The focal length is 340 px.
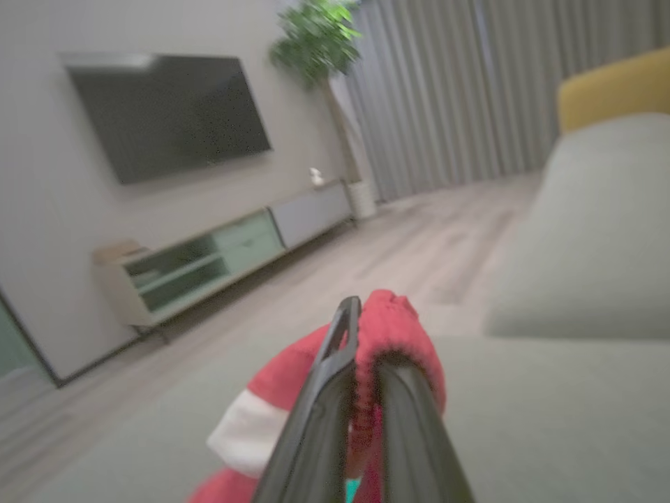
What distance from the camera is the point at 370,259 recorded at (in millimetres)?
2143

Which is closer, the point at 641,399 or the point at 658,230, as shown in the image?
the point at 641,399

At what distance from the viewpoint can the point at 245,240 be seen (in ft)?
7.637

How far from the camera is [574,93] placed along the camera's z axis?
2.169 m

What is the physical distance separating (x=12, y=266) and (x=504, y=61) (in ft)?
12.291

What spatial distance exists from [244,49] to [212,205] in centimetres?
132.7

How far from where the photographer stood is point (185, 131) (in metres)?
2.357

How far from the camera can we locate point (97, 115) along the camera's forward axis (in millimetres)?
1983

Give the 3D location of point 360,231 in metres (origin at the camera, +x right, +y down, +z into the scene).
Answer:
(0.228, -0.173, 3.050)

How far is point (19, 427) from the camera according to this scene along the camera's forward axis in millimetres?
1515

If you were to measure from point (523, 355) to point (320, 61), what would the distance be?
3.435 metres

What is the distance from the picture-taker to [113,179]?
2.065m

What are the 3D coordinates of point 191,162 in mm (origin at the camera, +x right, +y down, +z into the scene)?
(-927, -574, 2356)

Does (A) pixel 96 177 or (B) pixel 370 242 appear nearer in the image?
(A) pixel 96 177

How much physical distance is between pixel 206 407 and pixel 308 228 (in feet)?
7.713

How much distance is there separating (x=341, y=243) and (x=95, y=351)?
176.4 centimetres

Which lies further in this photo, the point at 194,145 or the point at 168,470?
the point at 194,145

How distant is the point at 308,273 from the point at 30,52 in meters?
1.847

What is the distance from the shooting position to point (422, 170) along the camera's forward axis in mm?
3836

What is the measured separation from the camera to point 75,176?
1932 mm

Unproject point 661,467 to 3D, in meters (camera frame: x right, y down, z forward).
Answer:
(0.193, 0.127, 0.172)

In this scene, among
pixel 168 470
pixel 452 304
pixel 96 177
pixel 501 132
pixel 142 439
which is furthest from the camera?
pixel 501 132

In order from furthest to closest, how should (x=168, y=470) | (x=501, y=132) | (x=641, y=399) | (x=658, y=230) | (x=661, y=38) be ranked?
(x=501, y=132), (x=661, y=38), (x=658, y=230), (x=168, y=470), (x=641, y=399)
